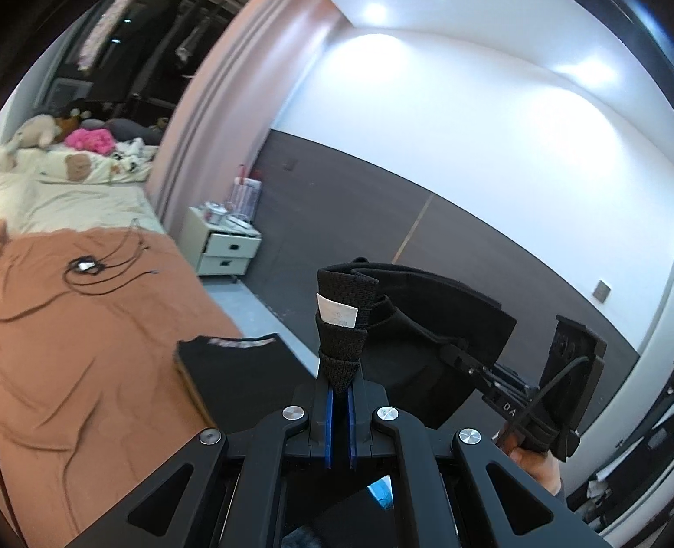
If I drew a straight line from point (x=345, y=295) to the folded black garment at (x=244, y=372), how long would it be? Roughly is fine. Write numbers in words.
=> Fifty centimetres.
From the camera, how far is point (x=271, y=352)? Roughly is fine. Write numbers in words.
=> Sixty centimetres.
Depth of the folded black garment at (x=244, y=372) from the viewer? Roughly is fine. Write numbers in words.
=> Fifty-one centimetres.
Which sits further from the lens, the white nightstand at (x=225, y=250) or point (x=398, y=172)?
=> The white nightstand at (x=225, y=250).
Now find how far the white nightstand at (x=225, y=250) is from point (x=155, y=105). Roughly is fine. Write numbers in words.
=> One hundred fifty-six centimetres.
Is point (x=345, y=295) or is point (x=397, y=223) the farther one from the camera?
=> Point (x=397, y=223).
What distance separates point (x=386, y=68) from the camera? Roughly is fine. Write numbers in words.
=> One hundred thirty-two centimetres.
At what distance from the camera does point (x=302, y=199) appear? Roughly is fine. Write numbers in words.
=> One hundred fifty-eight centimetres.
